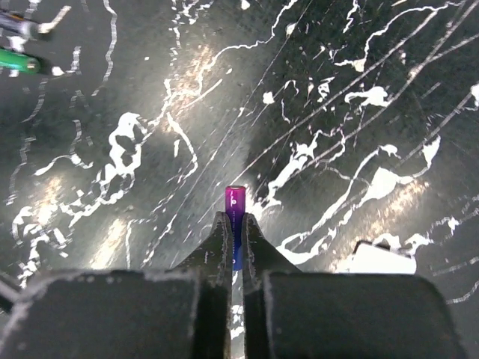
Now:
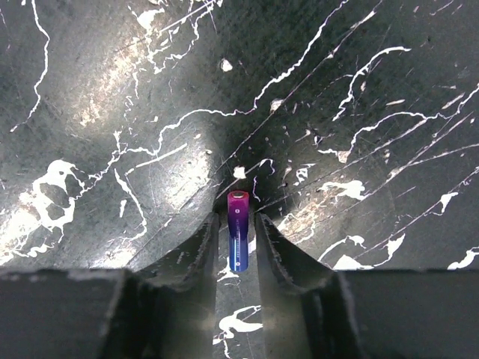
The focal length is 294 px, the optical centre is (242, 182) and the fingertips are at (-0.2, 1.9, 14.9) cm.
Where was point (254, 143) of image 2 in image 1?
[277, 68]
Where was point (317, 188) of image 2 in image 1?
[340, 101]
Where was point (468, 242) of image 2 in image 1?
out of view
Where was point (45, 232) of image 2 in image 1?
[120, 179]
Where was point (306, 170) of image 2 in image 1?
[327, 85]
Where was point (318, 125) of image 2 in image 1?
[331, 39]
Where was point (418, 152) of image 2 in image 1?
[434, 47]
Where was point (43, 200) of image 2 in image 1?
[118, 150]
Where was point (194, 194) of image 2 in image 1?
[232, 125]
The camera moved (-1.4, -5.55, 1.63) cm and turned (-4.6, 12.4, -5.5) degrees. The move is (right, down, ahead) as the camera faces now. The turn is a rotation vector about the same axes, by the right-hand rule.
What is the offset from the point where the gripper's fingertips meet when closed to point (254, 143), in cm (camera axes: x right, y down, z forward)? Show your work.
In image 1: (277, 68)
Lens distortion: small
With the camera's turn undone = (277, 68) rotated by (4.6, -12.4, 5.5) degrees = (226, 42)
Disparity in y = 42 − 143 = -101 px
Pixels from centre = 42 − 182 = -140 px
Depth = (focal length × move down − pixels from centre × move ahead) ÷ disparity = (294 × (-5.55) − (-140) × 1.63) ÷ (-101) = (-1631.7 − (-228.2)) ÷ (-101) = -1403.5 ÷ (-101) = 13.9 cm
Right of the camera = (x − centre x) × depth ÷ focal length = (254 − 242) × 13.9 ÷ 294 = 0.6 cm
Down from the camera = (y − centre y) × depth ÷ focal length = (143 − 182) × 13.9 ÷ 294 = -1.8 cm
Offset = (right, down, depth) − fingertips = (0.6, -1.8, 13.9) − (-0.2, 1.9, 14.9) = (0.8, -3.7, -1.0) cm
Would the fingertips close on that exact spot? no
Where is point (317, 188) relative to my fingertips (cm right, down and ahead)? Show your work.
In image 1: (340, 101)
Lens distortion: small
With the camera's turn undone = (340, 101) rotated by (4.6, -12.4, 5.5) degrees = (283, 86)
Disparity in y = 86 − 188 = -102 px
Pixels from centre = 86 − 182 = -96 px
Depth = (focal length × move down − pixels from centre × move ahead) ÷ disparity = (294 × (-5.55) − (-96) × 1.63) ÷ (-102) = (-1631.7 − (-156.48)) ÷ (-102) = -1475.22 ÷ (-102) = 14.5 cm
Right of the camera = (x − centre x) × depth ÷ focal length = (317 − 242) × 14.5 ÷ 294 = 3.7 cm
Down from the camera = (y − centre y) × depth ÷ focal length = (188 − 182) × 14.5 ÷ 294 = 0.3 cm
Offset = (right, down, depth) − fingertips = (3.7, 0.3, 14.5) − (-0.2, 1.9, 14.9) = (3.9, -1.6, -0.4) cm
Would the fingertips close on that exact spot? maybe
